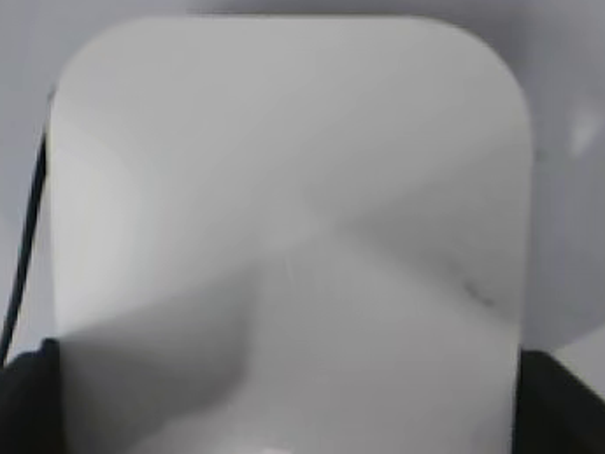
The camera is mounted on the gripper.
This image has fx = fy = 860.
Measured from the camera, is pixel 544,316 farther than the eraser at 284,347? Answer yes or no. yes
